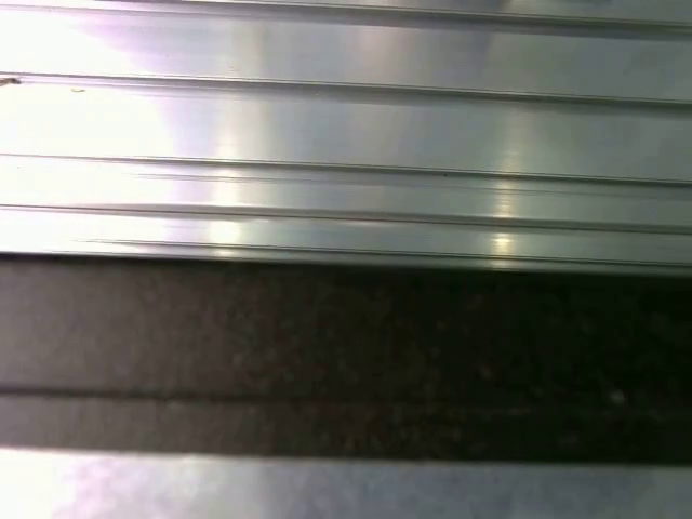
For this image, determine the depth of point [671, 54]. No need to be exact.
21 cm.
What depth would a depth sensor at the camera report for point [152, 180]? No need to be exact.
22 cm.
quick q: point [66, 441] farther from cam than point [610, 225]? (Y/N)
N.
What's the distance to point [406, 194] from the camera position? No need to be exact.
22 cm.
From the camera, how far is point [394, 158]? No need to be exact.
21 cm.
